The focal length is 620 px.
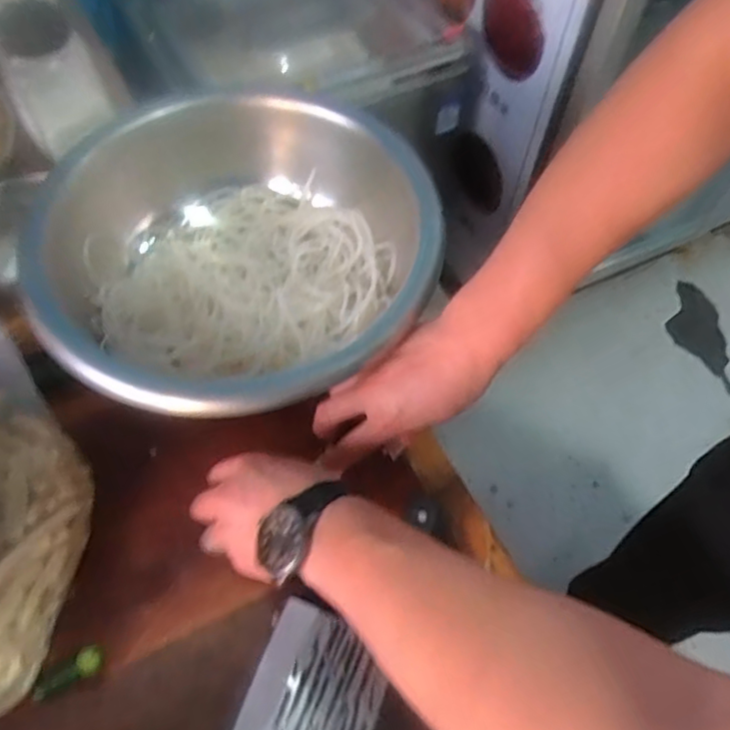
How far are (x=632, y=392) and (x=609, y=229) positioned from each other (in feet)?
4.34

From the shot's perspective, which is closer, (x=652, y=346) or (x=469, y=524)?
(x=469, y=524)

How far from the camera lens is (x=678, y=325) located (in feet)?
5.60

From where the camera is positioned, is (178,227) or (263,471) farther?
(178,227)

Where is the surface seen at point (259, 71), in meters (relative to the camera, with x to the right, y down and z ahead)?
(-0.188, -0.520, 1.094)

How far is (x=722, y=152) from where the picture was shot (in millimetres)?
398

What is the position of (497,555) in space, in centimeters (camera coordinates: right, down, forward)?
(10.8, 15.5, 50.4)

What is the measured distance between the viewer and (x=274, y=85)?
3.675ft

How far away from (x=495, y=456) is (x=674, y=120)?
117.5 centimetres

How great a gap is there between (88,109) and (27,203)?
0.12 m

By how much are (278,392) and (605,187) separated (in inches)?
10.24

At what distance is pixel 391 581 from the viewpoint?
0.32 metres

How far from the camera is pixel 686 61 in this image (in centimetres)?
36.6

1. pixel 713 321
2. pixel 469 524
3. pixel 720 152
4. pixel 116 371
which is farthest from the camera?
pixel 713 321

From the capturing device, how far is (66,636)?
45.8 cm

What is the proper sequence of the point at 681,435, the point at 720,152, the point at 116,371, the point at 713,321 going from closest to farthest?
the point at 720,152, the point at 116,371, the point at 681,435, the point at 713,321

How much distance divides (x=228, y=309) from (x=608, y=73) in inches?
30.27

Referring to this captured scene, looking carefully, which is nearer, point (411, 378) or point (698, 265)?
point (411, 378)

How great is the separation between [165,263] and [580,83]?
0.74 m

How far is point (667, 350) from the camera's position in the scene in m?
1.67

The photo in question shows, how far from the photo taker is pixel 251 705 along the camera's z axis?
44.4cm

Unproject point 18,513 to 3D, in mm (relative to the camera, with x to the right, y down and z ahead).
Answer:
(-256, 110, 455)

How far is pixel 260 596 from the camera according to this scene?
18.91 inches
